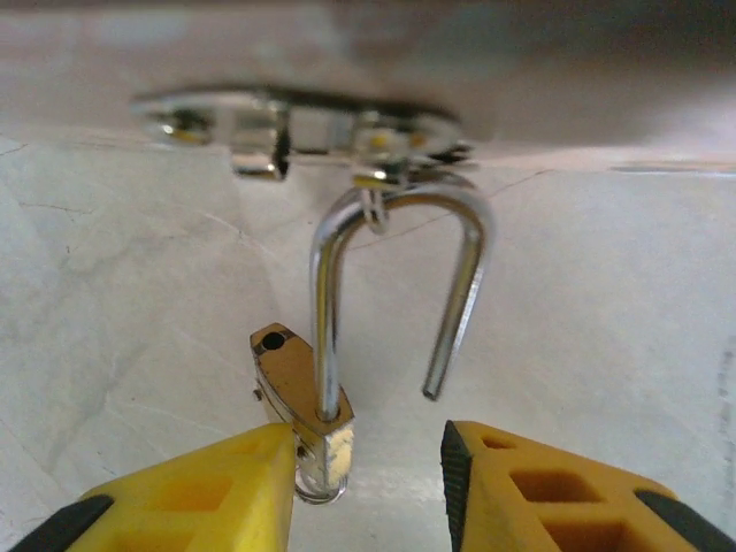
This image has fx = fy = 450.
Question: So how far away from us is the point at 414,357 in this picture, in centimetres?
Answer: 11.1 centimetres

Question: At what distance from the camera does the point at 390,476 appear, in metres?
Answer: 0.117 metres

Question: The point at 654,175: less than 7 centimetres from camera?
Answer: no

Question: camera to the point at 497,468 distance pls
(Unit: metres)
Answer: 0.069 metres

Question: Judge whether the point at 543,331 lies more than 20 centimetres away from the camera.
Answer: no

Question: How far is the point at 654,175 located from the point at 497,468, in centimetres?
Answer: 6.7 centimetres

